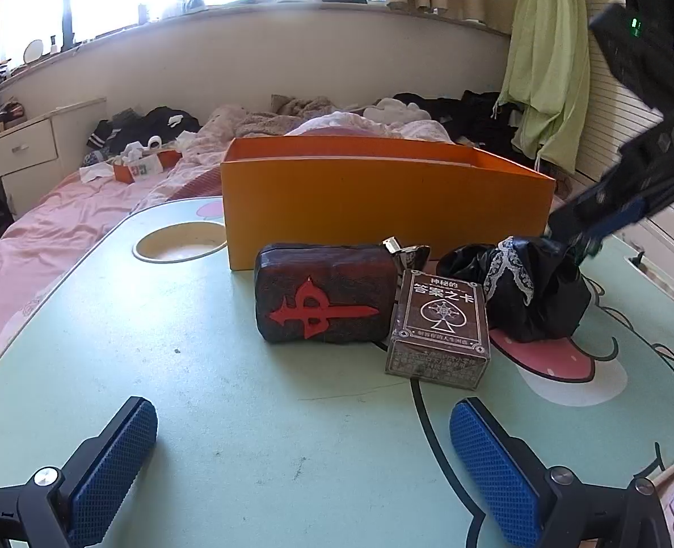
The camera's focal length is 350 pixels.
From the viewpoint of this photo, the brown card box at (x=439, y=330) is 0.131 metres away.
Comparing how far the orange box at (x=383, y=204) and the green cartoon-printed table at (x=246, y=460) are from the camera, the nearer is the green cartoon-printed table.
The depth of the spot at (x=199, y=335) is 0.154 metres.
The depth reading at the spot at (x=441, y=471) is 0.100 metres.
